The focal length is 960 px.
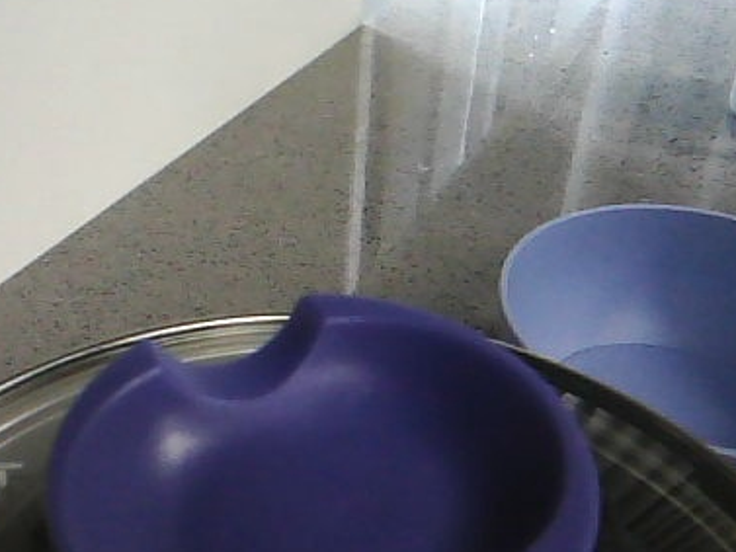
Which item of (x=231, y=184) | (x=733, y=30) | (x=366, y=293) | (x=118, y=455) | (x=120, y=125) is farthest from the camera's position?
(x=733, y=30)

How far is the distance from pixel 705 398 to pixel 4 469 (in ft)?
1.065

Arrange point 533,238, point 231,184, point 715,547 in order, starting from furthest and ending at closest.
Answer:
point 231,184 > point 533,238 > point 715,547

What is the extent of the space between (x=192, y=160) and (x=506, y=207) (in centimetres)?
18.2

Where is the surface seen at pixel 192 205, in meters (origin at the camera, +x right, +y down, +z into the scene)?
(-0.095, -0.038, 0.516)

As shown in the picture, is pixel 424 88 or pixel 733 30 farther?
pixel 733 30

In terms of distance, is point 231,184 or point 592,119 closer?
point 231,184

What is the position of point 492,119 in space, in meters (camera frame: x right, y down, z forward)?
(0.081, -0.102, 0.632)

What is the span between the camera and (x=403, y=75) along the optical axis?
67.8 centimetres

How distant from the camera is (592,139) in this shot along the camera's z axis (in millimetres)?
619

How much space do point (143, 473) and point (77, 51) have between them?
0.382 m

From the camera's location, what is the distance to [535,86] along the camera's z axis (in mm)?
680

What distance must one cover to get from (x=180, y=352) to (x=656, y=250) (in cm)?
28.9

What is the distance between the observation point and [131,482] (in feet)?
0.360

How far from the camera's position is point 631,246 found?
0.424m

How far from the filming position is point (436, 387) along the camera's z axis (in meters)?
0.126

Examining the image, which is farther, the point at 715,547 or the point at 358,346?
the point at 715,547

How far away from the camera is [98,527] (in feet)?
0.336

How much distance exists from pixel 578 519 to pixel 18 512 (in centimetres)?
6.1

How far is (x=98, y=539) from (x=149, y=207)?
1.393 ft

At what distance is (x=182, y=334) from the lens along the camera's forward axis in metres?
0.193

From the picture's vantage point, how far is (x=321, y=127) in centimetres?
60.2

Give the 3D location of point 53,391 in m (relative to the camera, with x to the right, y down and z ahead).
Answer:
(-0.059, 0.022, 0.179)
